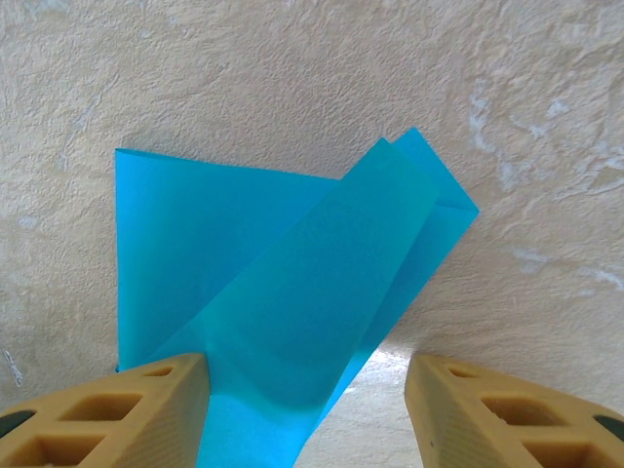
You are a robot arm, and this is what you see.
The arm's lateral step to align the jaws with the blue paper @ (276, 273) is 0.8 cm left.
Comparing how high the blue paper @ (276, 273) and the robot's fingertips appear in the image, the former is higher.
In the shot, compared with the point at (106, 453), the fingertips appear higher.
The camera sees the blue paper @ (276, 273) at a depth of 8.5 cm.
